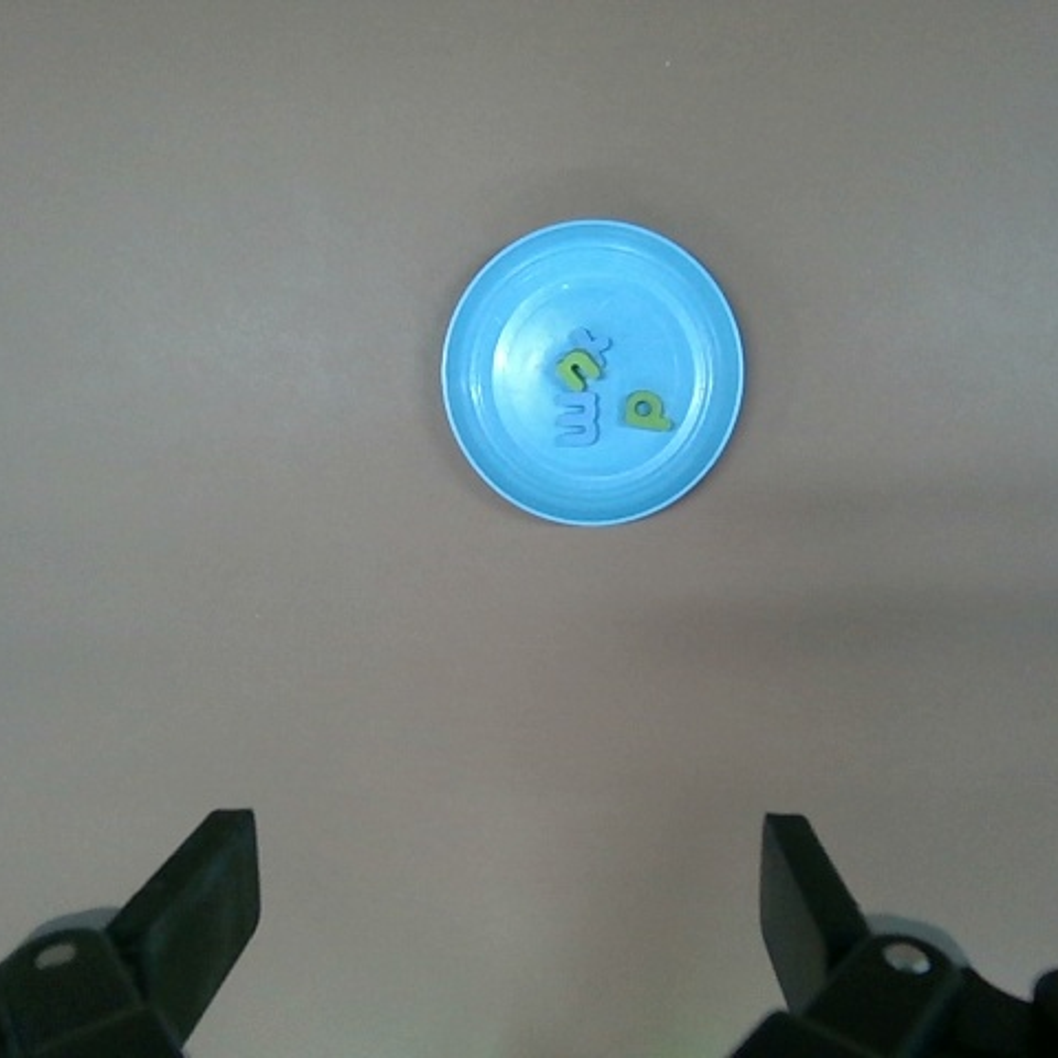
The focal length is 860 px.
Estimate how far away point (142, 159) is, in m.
0.569
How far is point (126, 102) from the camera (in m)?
0.563
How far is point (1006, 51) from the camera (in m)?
0.547
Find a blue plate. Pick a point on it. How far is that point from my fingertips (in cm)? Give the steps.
Where the fingertips would meet: at (508, 861), depth: about 16.4 cm
Blue plate: at (591, 353), depth: about 57.8 cm
Ahead = object depth - fingertip depth = 57.8 - 16.4 = 41.4 cm
Right of the fingertips: about 3.0 cm
Down from the fingertips: about -18.7 cm
Straight-line distance = sqrt(ahead^2 + right^2 + down^2) = sqrt(41.4^2 + 3.0^2 + (-18.7)^2) = 45.5 cm
